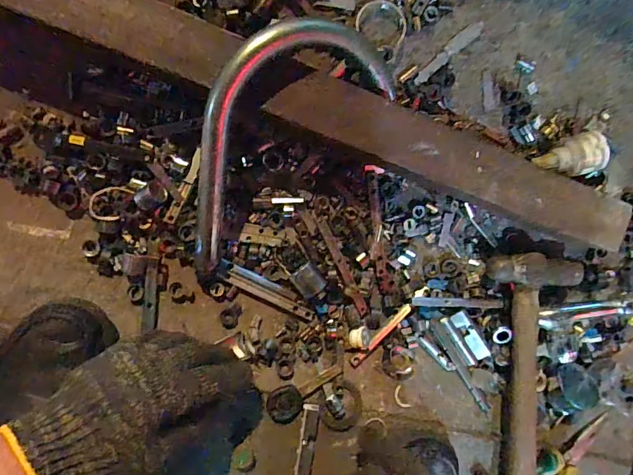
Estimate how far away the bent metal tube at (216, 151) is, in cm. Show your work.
Endpoints: (196, 258), (391, 71)
Physical size ≈ 23.1 cm
Apparent size = √((391 - 196)² + (258 - 71)²) = 270 px
Focal length ≈ 440 px
Depth = focal length · physical size / apparent size = 440 · 23.1 / 270 = 37.6 cm
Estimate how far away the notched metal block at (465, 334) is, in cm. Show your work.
Endpoints: (453, 314), (481, 361)
Physical size ≈ 5.5 cm
Apparent size = √((481 - 453)² + (361 - 314)²) = 55 px
Depth = focal length · physical size / apparent size = 440 · 5.5 / 55 = 44.0 cm
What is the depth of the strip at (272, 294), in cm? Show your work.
Endpoints: (218, 267), (315, 314)
Physical size ≈ 10.3 cm
Apparent size = √((315 - 218)² + (314 - 267)²) = 108 px
Depth = focal length · physical size / apparent size = 440 · 10.3 / 108 = 42.0 cm
